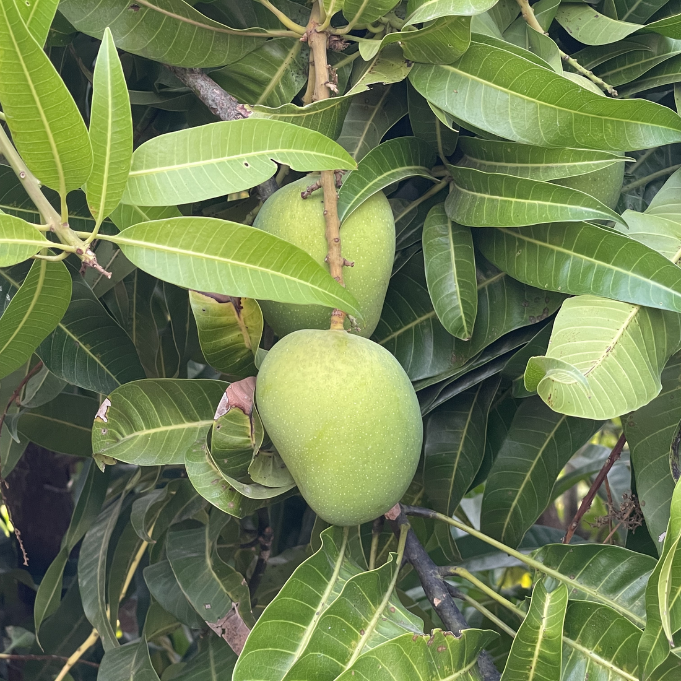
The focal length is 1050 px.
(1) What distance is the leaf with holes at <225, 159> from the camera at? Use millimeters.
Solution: Approximately 582 mm
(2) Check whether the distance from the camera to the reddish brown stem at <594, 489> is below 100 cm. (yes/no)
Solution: Yes
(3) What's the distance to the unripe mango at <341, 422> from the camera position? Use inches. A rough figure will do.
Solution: Approximately 23 in
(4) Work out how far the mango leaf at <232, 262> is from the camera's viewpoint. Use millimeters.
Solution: Approximately 563 mm
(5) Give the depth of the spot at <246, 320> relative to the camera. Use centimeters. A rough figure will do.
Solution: Approximately 64 cm
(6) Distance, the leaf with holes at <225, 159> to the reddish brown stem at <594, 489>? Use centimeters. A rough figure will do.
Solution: Approximately 38 cm
